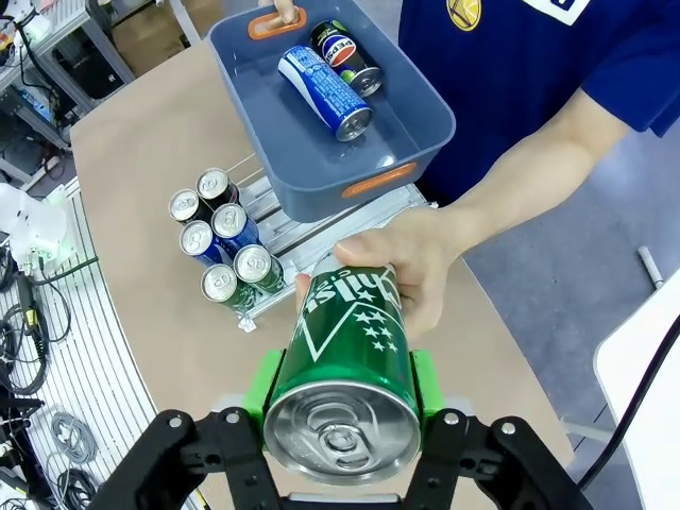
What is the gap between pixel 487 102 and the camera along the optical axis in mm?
447

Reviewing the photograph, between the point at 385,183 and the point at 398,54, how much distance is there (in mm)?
155

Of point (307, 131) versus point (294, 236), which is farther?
point (294, 236)

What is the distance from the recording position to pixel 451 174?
2.040 feet

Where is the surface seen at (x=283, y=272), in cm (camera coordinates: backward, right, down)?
(-58.2, -8.5, 1.2)

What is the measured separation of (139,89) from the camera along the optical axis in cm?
77.1

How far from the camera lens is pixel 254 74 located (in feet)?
1.521

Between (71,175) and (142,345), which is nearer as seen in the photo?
(142,345)

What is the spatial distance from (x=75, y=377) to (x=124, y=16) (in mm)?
1854

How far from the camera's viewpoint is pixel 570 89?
0.351m

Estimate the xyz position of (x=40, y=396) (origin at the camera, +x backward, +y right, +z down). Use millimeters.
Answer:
(-744, -783, 347)

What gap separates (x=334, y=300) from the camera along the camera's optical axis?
0.143 meters

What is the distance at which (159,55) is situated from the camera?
166.5 centimetres

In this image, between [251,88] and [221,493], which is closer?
[251,88]

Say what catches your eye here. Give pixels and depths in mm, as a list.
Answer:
- green can (351, 340): 117 mm

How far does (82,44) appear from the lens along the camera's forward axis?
1.644 meters

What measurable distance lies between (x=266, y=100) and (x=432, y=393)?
0.437m

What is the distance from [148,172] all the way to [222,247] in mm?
318
